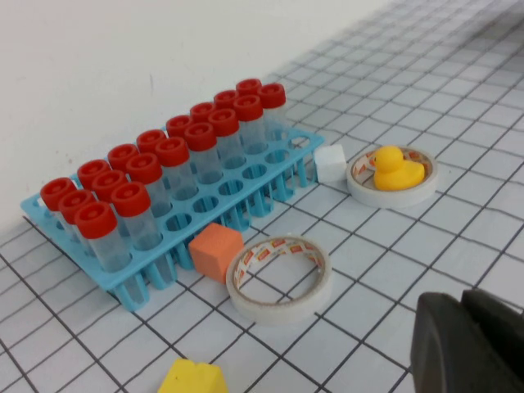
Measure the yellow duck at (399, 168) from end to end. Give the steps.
Real size ≈ 4.7 cm
Edge pixels: (376, 168), (423, 168)
Apparent size = 423 - 376 = 47 px
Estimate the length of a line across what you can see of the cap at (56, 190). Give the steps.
Real size ≈ 3.1 cm
Edge pixels: (45, 204), (68, 177)
Apparent size = sqrt((68 - 45)^2 + (204 - 177)^2) = 35 px
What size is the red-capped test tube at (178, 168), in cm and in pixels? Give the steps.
Real size ≈ 5.9 cm
Edge pixels: (167, 139), (189, 197)
Apparent size = sqrt((189 - 167)^2 + (197 - 139)^2) = 62 px
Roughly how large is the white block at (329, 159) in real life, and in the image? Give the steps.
Real size ≈ 4.1 cm
Edge pixels: (328, 146), (333, 181)
Apparent size = sqrt((333 - 328)^2 + (181 - 146)^2) = 35 px
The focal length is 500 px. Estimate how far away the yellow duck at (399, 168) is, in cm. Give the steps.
Distance = focal length * real size / apparent size = 500 * 4.7 / 47 = 50.0 cm
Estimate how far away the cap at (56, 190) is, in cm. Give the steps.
Distance = focal length * real size / apparent size = 500 * 3.1 / 35 = 44.3 cm
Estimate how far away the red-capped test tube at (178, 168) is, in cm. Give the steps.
Distance = focal length * real size / apparent size = 500 * 5.9 / 62 = 47.6 cm
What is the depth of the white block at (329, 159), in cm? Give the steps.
Distance = focal length * real size / apparent size = 500 * 4.1 / 35 = 58.6 cm
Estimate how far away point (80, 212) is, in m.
0.39
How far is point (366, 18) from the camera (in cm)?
98.6
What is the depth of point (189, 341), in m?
0.41
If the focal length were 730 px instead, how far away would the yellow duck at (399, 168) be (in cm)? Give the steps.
Distance = focal length * real size / apparent size = 730 * 4.7 / 47 = 73.0 cm
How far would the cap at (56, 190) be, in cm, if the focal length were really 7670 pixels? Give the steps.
Distance = focal length * real size / apparent size = 7670 * 3.1 / 35 = 679.3 cm
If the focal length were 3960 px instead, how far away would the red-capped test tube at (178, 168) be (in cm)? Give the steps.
Distance = focal length * real size / apparent size = 3960 * 5.9 / 62 = 376.8 cm
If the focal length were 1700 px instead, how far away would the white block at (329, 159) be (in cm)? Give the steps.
Distance = focal length * real size / apparent size = 1700 * 4.1 / 35 = 199.1 cm
